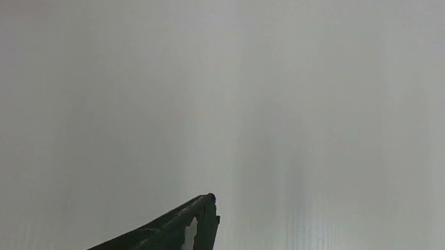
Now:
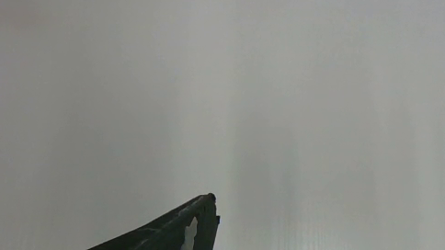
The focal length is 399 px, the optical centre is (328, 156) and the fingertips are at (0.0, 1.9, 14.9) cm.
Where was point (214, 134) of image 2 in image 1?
[222, 130]
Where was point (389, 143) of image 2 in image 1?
[400, 140]
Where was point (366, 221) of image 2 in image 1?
[376, 218]
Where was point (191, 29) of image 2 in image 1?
[199, 22]
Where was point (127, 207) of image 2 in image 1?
[134, 204]
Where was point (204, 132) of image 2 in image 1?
[212, 128]
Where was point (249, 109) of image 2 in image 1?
[258, 105]
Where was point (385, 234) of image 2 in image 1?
[395, 233]
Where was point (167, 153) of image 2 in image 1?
[175, 149]
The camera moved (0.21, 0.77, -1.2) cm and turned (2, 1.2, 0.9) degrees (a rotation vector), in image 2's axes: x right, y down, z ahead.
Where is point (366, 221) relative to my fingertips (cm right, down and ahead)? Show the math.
Same point in image 1: (376, 218)
Lens distortion: small, but the point shifts too little to triangulate reliably
Estimated depth ≈ 35.1 cm
Right of the camera = (x − centre x) × depth / focal length = (366 − 328) × 35.1 / 399 = 3.3 cm
Down from the camera = (y − centre y) × depth / focal length = (221 − 156) × 35.1 / 399 = 5.7 cm
From the fingertips = (right, down, depth) − fingertips = (3.3, 5.7, 35.1) − (0.0, 1.9, 14.9) = (3.3, 3.8, 20.2) cm
Between the fingers? no
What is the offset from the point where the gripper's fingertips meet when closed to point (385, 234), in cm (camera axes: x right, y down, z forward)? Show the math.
Same point in image 1: (395, 233)
Lens distortion: small
Corrected for the turn = (395, 233) rotated by (-2, -1.2, -0.9) degrees = (388, 246)
Shift in y = 246 − 234 = 12 px
Pixels from centre = 246 − 156 = 90 px
Depth = (focal length × move down − pixels from centre × move ahead) / shift = (399 × 0.77 − 90 × (-1.2)) / 12 = (307.23 − (-108)) / 12 = 415.23 / 12 = 34.6 cm
Right of the camera = (x − centre x) × depth / focal length = (385 − 328) × 34.6 / 399 = 4.9 cm
Down from the camera = (y − centre y) × depth / focal length = (234 − 156) × 34.6 / 399 = 6.8 cm
From the fingertips = (right, down, depth) − fingertips = (4.9, 6.8, 34.6) − (0.0, 1.9, 14.9) = (4.9, 4.9, 19.7) cm
Between the fingers? no
